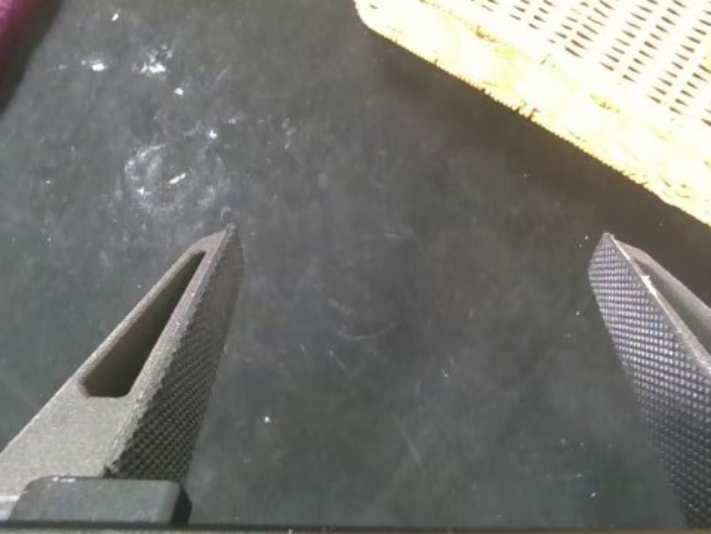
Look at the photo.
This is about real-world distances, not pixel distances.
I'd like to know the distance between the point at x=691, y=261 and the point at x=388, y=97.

0.186 m

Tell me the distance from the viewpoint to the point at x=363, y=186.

0.282 m

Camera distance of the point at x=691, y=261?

0.234 m

